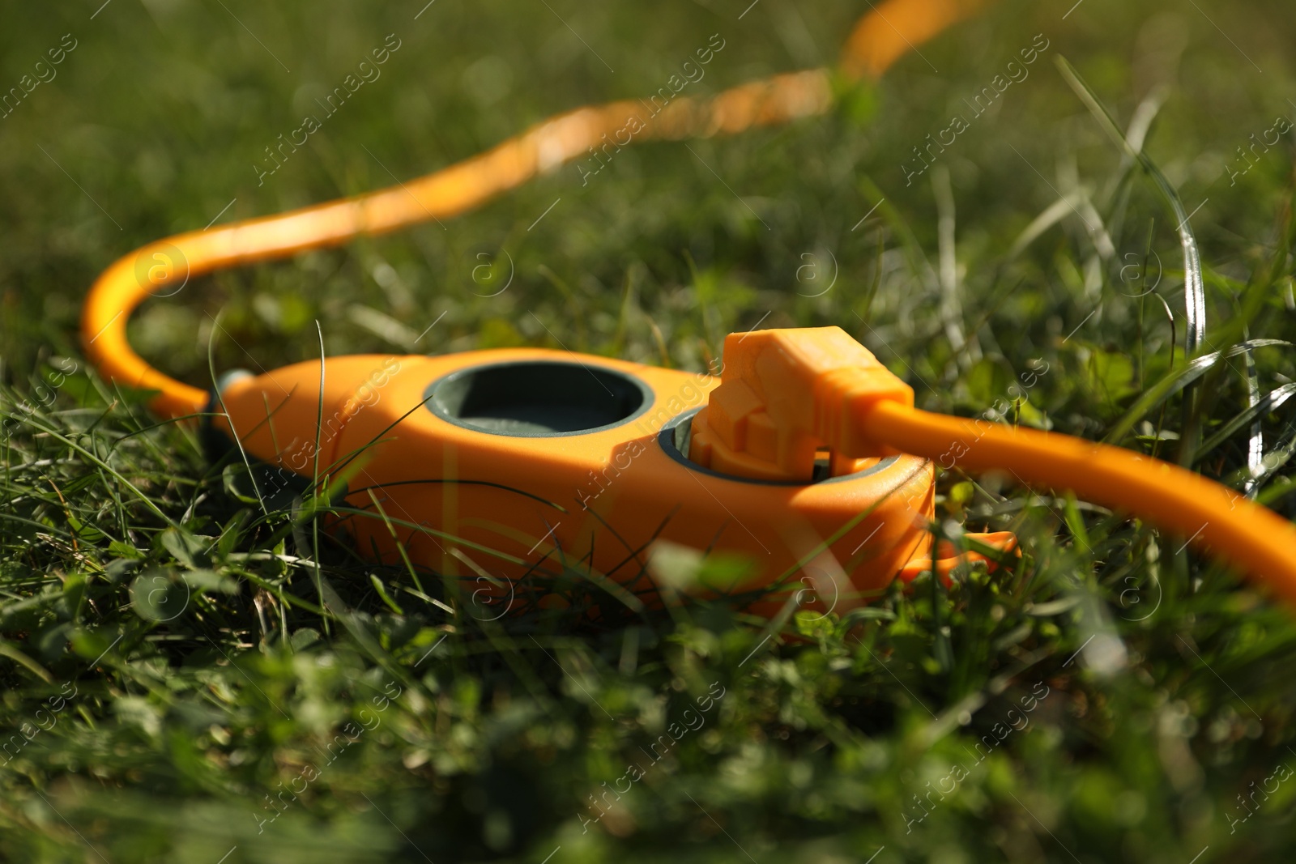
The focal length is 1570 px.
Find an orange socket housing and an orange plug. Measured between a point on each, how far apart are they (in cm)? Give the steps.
Orange socket housing: at (565, 470), depth ≈ 39.7 cm
Orange plug: at (794, 404), depth ≈ 38.1 cm
Offset in the image plane ≈ 5.9 cm
Depth offset = 39.7 − 38.1 = 1.6 cm
Distance = √(offset in the image plane² + depth offset²) = √(5.9² + 1.6²) = 6.1 cm
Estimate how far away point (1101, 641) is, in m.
0.342
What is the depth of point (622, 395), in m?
0.448
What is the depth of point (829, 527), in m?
0.385
